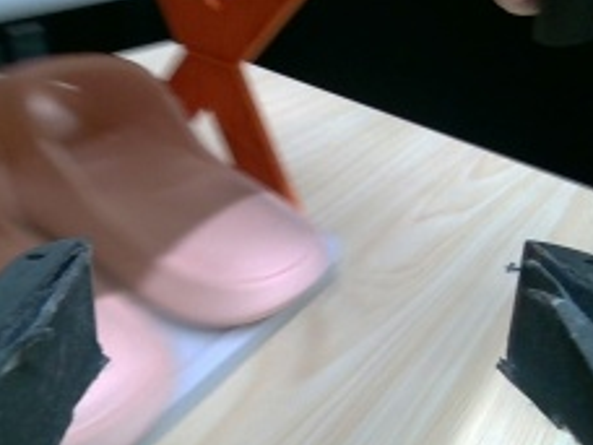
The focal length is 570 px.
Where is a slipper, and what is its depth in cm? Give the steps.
Location: (204, 240)
Edges: (11, 73), (267, 315)
Span in pixels = √((267 − 11)² + (315 − 73)²) = 352 px
True span ≈ 15.8 cm
Distance = focal length × true span ÷ span in pixels = 570 × 15.8 ÷ 352 = 25.6 cm
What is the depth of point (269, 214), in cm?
27.1
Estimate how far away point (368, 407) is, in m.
0.238
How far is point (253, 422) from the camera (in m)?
0.225
